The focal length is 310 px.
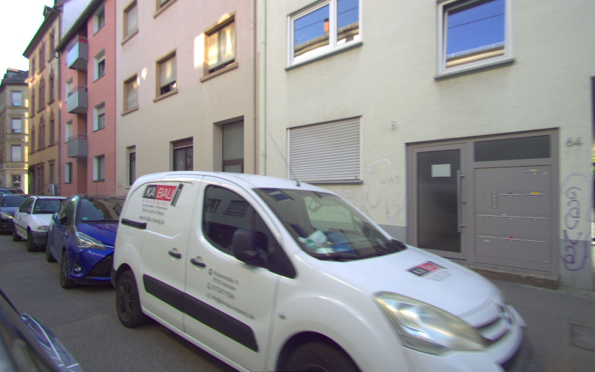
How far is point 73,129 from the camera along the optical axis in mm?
20049

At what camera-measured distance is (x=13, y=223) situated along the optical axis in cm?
913

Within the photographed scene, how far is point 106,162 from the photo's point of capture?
627 inches

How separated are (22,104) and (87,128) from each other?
3303 cm

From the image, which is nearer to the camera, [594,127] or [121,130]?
[594,127]

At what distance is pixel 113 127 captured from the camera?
15233mm

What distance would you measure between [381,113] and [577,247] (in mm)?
3526

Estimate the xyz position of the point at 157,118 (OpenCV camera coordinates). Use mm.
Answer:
(-5327, -2533, 12144)

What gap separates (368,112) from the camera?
6153 mm

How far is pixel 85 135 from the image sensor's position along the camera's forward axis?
19.8 m

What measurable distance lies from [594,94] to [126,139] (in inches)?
608

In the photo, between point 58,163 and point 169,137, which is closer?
point 169,137

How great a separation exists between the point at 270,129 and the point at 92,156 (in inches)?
560

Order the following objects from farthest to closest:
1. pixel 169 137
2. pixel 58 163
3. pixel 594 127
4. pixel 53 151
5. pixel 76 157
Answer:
pixel 53 151
pixel 58 163
pixel 76 157
pixel 169 137
pixel 594 127

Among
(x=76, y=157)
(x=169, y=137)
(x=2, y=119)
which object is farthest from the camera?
(x=2, y=119)

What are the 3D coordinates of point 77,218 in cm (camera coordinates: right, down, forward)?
(-371, 56, 531)

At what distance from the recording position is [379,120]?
19.6ft

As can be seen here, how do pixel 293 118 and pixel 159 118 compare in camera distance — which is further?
pixel 159 118

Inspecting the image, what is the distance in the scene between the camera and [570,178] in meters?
4.20

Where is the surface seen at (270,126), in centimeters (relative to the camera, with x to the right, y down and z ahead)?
(-57, -147, 792)

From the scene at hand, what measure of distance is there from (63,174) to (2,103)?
1321 inches

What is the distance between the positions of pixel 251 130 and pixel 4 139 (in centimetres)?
4920

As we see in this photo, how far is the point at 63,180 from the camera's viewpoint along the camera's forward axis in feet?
70.6
